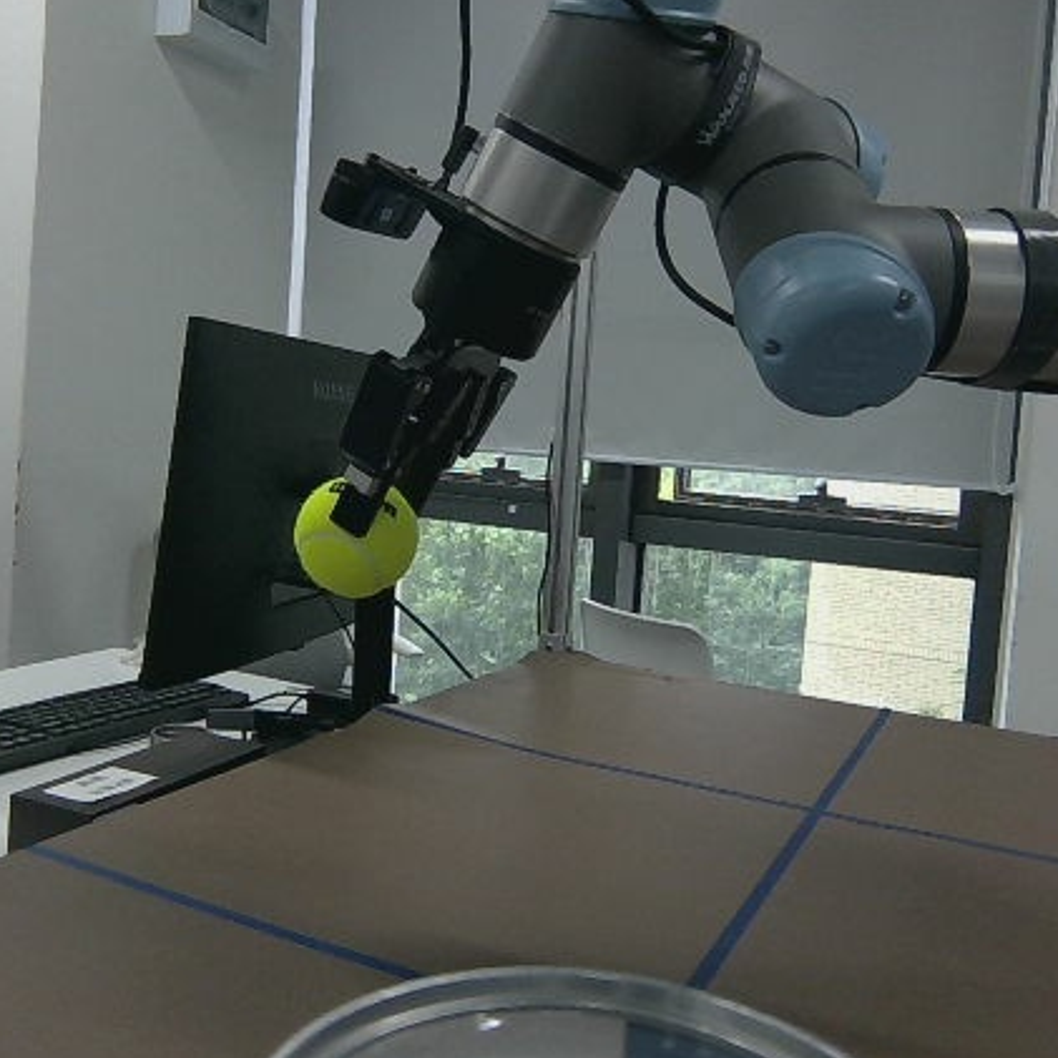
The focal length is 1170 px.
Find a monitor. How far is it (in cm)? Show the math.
Pixel: (262, 398)
Endpoints: (243, 665), (288, 338)
Size in the image = √((288 - 243)² + (665 - 338)²) = 330 px
Physical size ≈ 31.2 cm
Depth = focal length × physical size / size in the image = 1170 × 31.2 / 330 = 110.6 cm
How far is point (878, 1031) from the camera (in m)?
0.56
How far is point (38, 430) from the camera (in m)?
2.27
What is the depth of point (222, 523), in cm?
103.3
